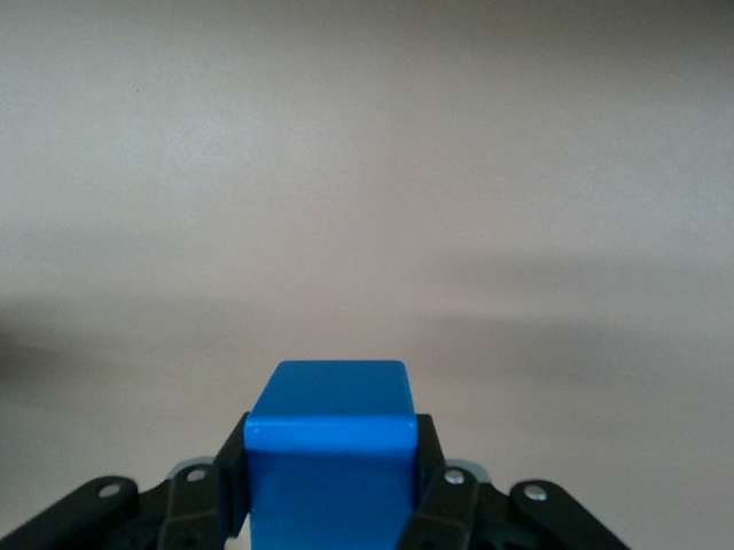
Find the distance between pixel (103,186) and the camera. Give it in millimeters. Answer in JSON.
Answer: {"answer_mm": 409}
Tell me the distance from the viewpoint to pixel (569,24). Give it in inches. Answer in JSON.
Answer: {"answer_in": 14.5}
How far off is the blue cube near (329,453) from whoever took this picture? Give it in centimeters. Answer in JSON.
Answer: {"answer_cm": 12.7}
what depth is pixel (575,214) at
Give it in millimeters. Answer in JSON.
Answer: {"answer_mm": 397}
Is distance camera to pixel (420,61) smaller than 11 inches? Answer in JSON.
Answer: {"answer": false}
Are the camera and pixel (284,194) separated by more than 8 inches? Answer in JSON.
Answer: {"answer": true}
